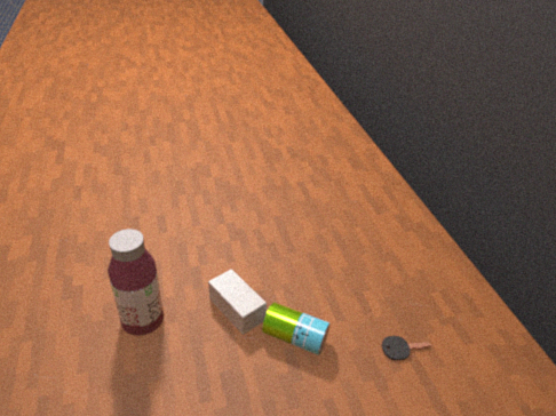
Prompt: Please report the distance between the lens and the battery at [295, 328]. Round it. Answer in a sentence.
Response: Looking through the camera, the battery at [295, 328] is about 46 cm away.

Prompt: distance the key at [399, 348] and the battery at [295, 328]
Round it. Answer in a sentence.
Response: From the key at [399, 348] to the battery at [295, 328] it is 11 cm.

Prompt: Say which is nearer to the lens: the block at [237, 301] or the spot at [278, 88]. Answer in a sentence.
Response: Of the block at [237, 301] and the spot at [278, 88], nearest the camera position is the block at [237, 301].

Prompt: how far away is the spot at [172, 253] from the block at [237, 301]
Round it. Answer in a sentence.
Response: The actual distance between the block at [237, 301] and the spot at [172, 253] is close to 13 cm.

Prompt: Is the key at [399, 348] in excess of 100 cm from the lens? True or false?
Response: False

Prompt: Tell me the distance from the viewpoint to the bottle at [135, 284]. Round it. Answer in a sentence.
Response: The distance between the lens and the bottle at [135, 284] is 44 cm.

